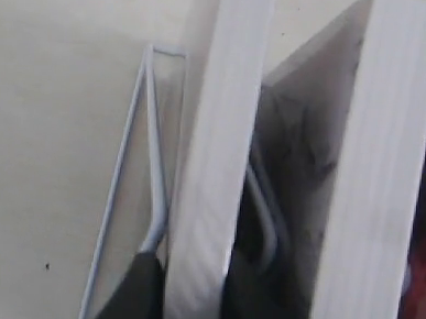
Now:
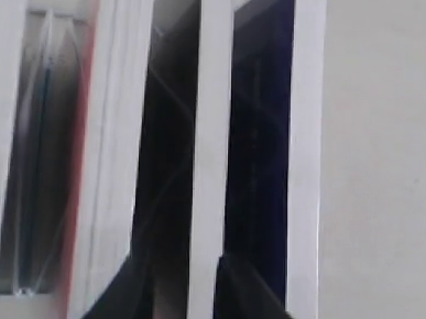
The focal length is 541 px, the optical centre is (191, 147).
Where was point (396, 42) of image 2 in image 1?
out of view
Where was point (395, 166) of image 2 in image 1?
out of view
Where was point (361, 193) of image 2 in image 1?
out of view
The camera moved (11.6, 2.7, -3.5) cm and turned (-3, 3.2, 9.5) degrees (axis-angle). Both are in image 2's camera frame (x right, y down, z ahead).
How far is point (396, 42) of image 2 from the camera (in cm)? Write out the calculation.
In image 1: out of view, so can't triangulate
Depth ~ 43.2 cm
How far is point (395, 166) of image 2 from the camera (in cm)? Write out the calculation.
In image 1: out of view, so can't triangulate
Depth ~ 42.3 cm
